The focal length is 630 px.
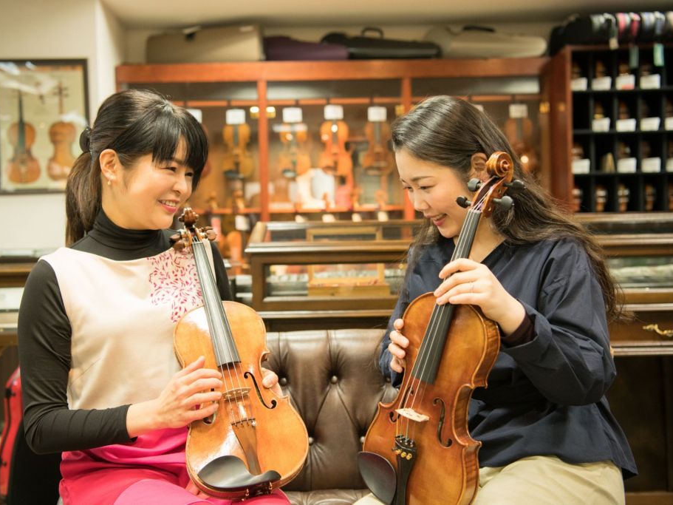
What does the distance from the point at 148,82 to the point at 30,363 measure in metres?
4.06

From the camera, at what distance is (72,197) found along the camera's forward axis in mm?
1602

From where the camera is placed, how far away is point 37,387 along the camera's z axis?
1.33 m

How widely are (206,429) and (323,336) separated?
0.74 meters

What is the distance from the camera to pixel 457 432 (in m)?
1.20

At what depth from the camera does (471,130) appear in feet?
4.79

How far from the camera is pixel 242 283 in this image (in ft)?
9.33

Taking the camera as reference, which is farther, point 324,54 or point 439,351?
point 324,54

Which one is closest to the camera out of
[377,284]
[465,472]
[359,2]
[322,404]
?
[465,472]

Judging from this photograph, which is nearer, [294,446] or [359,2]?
[294,446]

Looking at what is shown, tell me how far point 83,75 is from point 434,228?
3885mm

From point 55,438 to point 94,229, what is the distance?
1.64ft

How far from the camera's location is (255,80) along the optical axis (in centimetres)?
499

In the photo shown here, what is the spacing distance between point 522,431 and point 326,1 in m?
4.21

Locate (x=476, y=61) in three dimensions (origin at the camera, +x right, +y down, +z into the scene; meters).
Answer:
(1.10, -1.50, 5.01)

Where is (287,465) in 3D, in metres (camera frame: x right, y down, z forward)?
(-0.09, 0.41, 1.23)

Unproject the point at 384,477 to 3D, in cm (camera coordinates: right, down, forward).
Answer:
(10, 46, 129)

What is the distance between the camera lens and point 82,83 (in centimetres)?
466

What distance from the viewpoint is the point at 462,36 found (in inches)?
199

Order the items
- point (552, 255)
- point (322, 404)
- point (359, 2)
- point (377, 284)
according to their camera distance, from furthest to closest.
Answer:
point (359, 2) → point (377, 284) → point (322, 404) → point (552, 255)

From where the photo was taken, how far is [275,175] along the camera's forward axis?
5.16 metres

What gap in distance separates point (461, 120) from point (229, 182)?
12.9ft

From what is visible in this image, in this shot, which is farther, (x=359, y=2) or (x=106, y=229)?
(x=359, y=2)
